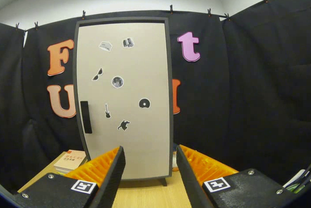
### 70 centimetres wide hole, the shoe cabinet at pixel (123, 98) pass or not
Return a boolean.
True

